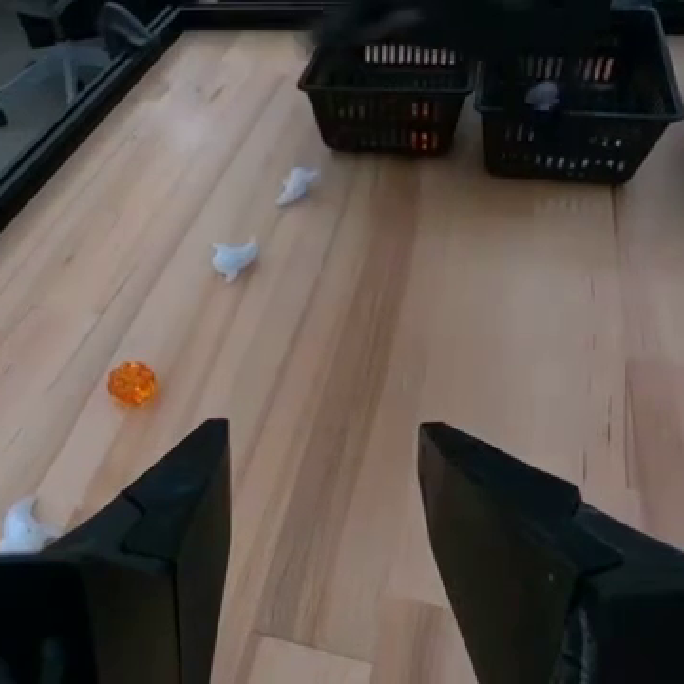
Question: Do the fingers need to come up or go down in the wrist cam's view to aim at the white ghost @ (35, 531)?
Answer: Down

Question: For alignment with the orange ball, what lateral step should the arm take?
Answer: Left 9.1 centimetres

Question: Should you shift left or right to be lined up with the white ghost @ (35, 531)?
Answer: Left

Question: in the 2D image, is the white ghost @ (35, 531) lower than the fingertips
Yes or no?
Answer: Yes

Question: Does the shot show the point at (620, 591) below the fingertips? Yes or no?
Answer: Yes

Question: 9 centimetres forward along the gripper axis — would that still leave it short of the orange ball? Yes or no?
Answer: Yes

